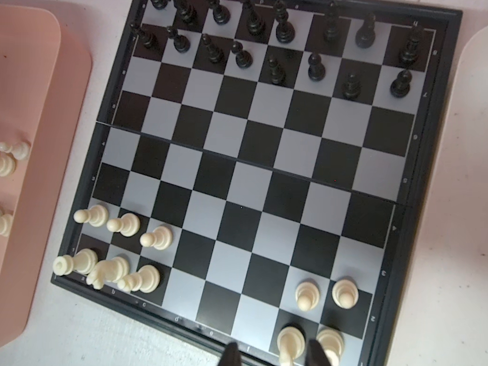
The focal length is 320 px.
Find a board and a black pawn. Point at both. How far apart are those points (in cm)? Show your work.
Board: at (283, 176), depth ~ 21.9 cm
Black pawn: at (315, 62), depth ~ 20.6 cm
Difference across the image ~ 7.2 cm
Depth difference = 21.9 - 20.6 = 1.3 cm
Distance = sqrt(difference across the image**2 + depth difference**2) = sqrt(7.2**2 + 1.3**2) = 7.3 cm
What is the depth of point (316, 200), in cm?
21.3
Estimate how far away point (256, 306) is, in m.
0.214
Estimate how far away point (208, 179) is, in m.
0.231
